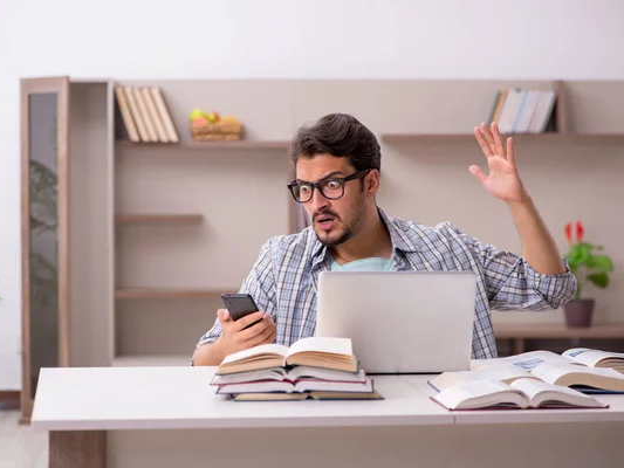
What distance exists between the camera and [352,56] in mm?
5058

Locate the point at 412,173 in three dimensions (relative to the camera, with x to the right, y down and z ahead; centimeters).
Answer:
(54, -32, 471)

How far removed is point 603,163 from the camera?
15.6 ft

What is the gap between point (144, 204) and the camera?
4688 millimetres

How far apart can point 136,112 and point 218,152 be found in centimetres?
48

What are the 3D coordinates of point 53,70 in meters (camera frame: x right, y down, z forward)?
(-1.48, -0.93, 4.99)

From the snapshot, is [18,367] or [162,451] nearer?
[162,451]

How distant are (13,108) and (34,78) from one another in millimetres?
522

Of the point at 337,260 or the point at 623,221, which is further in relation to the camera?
the point at 623,221

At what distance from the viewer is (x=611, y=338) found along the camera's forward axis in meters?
4.76

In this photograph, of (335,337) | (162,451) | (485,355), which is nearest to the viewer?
(162,451)

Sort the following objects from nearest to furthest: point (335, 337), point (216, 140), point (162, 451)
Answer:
point (162, 451), point (335, 337), point (216, 140)

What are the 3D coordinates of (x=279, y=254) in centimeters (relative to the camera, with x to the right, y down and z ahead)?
(-10, 6, 255)

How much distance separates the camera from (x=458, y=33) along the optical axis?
5.09 metres

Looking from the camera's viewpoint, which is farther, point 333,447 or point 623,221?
point 623,221

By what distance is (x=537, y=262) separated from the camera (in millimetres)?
2385

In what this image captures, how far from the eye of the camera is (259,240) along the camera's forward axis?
4.71 meters

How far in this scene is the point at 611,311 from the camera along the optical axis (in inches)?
187

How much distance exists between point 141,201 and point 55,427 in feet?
10.7

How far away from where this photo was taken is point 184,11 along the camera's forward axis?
503cm

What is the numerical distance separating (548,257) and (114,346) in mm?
2779

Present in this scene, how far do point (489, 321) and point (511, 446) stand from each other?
0.88m

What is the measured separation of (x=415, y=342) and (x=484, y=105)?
3.01 m
